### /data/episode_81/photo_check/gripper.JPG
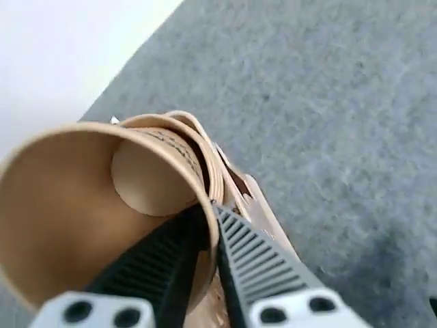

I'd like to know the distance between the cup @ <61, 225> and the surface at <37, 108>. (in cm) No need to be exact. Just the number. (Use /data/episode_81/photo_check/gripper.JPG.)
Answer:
29
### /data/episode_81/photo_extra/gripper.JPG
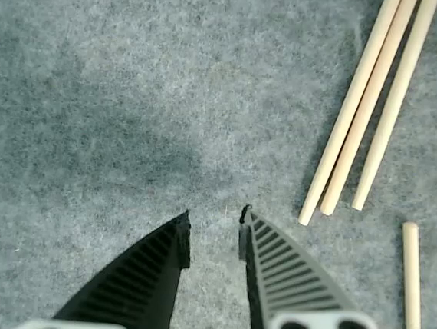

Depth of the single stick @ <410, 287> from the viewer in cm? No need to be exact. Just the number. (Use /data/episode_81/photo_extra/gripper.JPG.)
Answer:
15
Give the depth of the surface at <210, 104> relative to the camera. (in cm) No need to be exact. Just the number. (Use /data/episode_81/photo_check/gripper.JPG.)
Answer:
33
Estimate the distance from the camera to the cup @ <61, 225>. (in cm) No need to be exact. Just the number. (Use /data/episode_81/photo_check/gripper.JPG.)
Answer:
14
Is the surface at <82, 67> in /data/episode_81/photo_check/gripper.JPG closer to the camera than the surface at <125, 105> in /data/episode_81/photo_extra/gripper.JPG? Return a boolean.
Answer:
False
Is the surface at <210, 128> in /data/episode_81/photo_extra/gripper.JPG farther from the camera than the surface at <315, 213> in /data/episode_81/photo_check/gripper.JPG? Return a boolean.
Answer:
False
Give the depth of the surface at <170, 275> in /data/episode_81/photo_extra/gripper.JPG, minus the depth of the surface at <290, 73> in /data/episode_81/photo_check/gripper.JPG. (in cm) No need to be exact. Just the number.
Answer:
-20
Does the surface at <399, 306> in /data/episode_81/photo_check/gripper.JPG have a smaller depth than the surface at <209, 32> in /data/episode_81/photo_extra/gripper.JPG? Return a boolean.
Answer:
False
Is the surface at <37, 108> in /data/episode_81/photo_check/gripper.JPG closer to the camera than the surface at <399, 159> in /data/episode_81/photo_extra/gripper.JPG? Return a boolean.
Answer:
False
